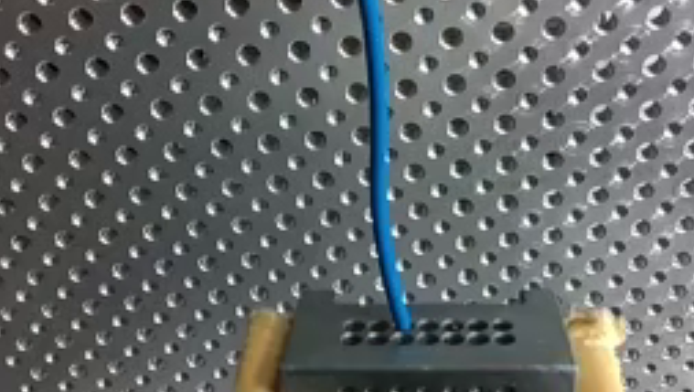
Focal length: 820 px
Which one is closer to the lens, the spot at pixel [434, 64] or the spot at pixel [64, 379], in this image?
The spot at pixel [434, 64].
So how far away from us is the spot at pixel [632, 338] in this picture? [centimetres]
40.3cm.
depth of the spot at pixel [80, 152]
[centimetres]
36.6cm.
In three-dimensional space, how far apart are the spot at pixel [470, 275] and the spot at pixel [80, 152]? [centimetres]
18.3cm.
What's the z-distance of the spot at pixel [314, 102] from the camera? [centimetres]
34.4cm.
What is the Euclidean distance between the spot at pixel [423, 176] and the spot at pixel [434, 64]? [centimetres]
5.2cm.
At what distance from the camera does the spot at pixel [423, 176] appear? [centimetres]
35.9cm.
